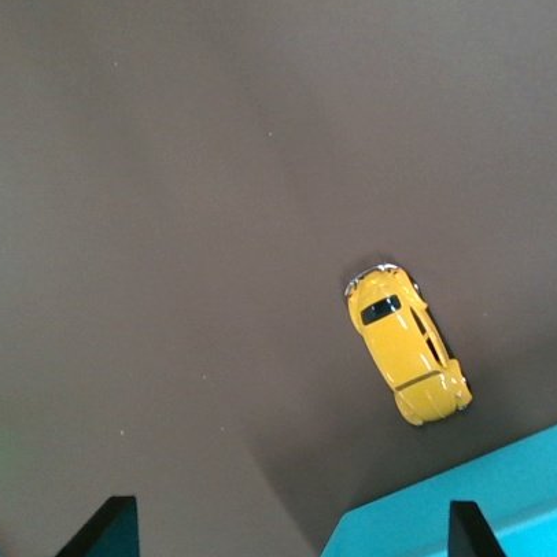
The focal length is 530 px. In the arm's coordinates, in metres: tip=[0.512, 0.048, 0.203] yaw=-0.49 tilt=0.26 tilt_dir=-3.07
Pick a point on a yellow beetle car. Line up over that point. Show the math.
Yellow beetle car: pixel (388, 312)
Going straight down, the gripper lands at: (374, 343)
Offset right in the image ≈ 0.008 m
Offset up in the image ≈ 0.020 m
Image right, in the arm's axes = (cos(yaw), sin(yaw)) = (cos(-0.49), sin(-0.49)) = (0.882, -0.471)
Image up, in the arm's axes = (-sin(yaw), cos(yaw)) = (0.471, 0.882)
Move = offset right × image right + offset up × image up = 0.008 × (0.882, -0.471) + 0.020 × (0.471, 0.882) = (0.016, 0.014) m
Target = tip + move = (0.512, 0.048) + (0.016, 0.014) = (0.528, 0.062) m
Distance to move = √(0.016² + 0.014²) = 0.021 m
Lined up before the move (within 0.02 m)? 0.021 ≥ 0.02, so no
